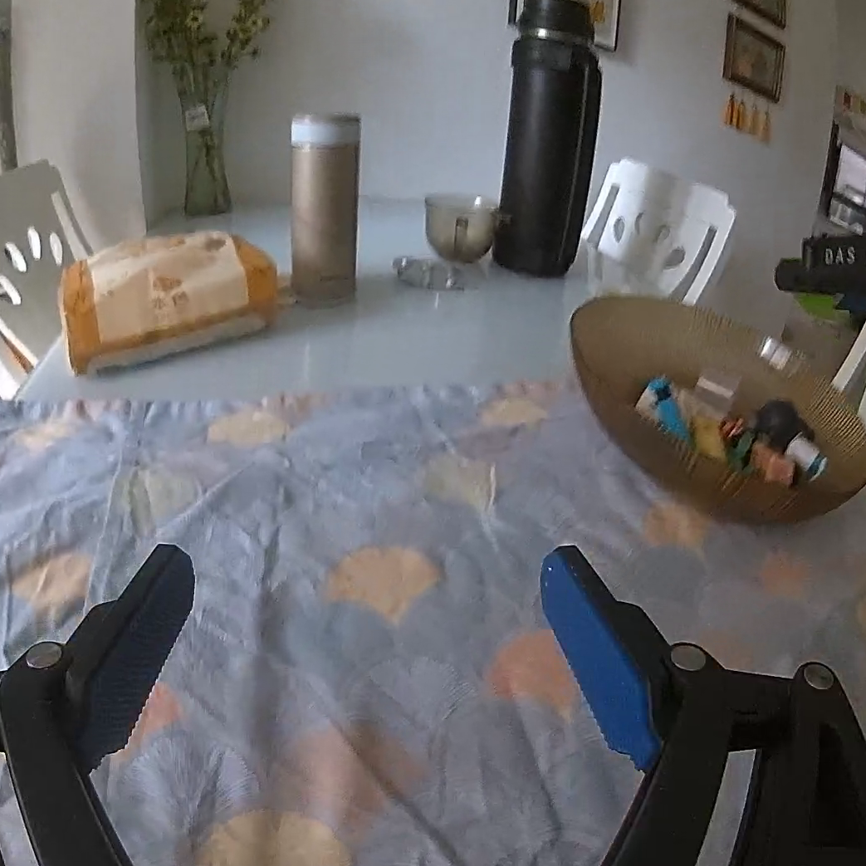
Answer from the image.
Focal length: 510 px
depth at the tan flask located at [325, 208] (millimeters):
475
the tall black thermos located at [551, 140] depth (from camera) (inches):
21.0
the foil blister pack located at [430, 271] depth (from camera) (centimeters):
61.8
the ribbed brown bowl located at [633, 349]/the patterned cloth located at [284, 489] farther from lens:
ribbed brown bowl
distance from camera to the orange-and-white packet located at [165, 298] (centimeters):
40.2
